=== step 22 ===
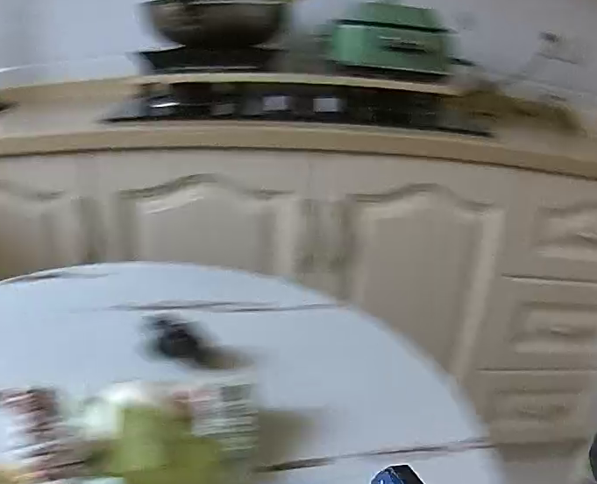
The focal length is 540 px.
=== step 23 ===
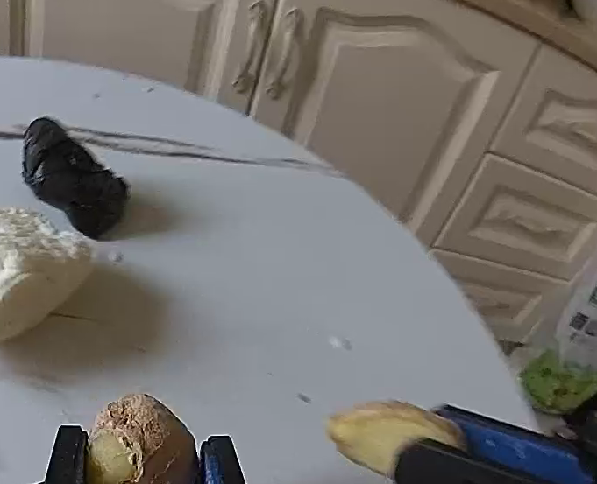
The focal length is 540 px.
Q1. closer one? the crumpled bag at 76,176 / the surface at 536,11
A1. The crumpled bag at 76,176 is nearer the lens.

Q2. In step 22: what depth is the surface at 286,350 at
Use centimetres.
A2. Approximately 44 centimeters.

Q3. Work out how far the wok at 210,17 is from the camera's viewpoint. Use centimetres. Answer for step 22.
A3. That's 100 centimeters.

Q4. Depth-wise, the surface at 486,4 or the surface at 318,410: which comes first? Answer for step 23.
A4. I'd say the surface at 318,410.

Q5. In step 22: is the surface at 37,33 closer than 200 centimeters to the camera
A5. Yes.

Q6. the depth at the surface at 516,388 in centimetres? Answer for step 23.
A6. That's 23 centimeters.

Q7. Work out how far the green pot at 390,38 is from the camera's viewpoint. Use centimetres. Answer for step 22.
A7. The depth is 100 centimeters.

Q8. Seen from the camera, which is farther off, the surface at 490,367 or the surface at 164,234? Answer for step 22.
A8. The surface at 490,367 is further away.

